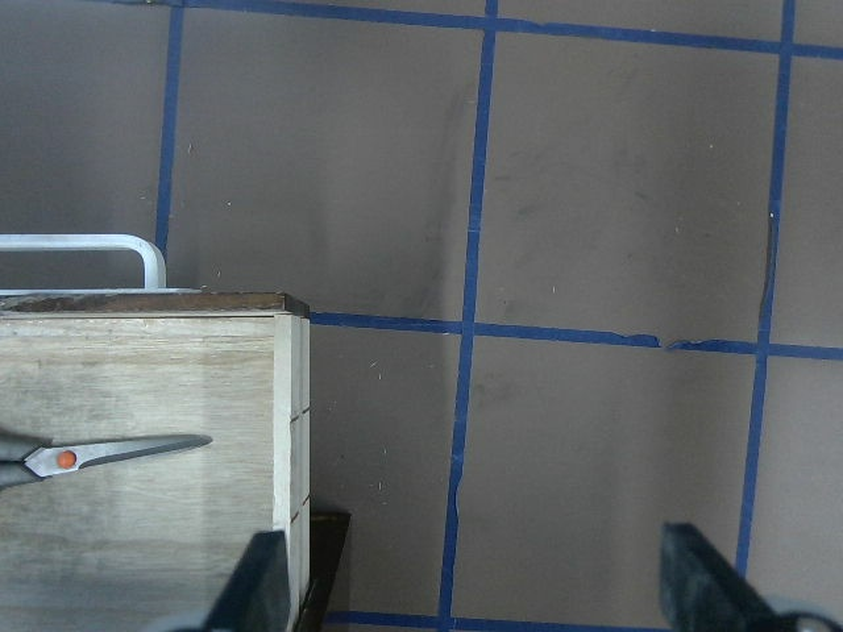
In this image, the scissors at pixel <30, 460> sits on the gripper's left.
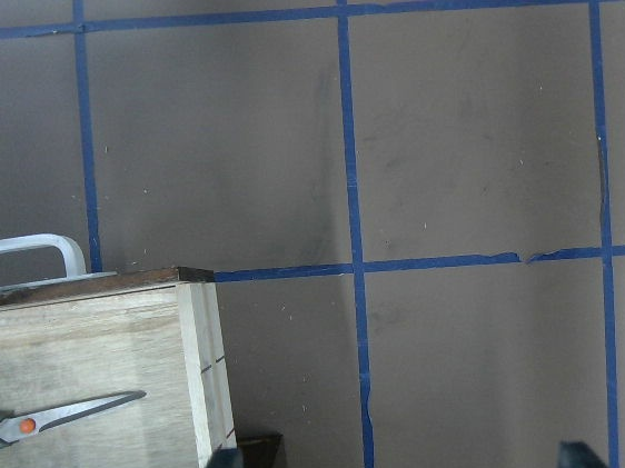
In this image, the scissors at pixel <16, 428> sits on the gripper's left.
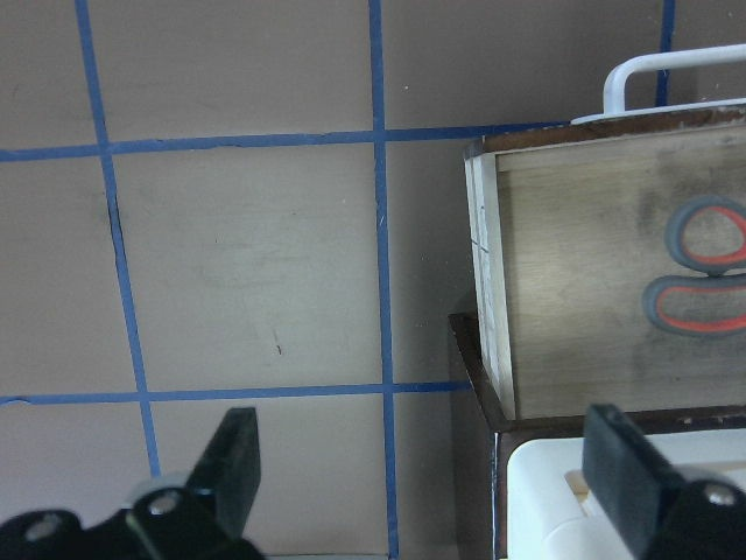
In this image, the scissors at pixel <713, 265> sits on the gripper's right.
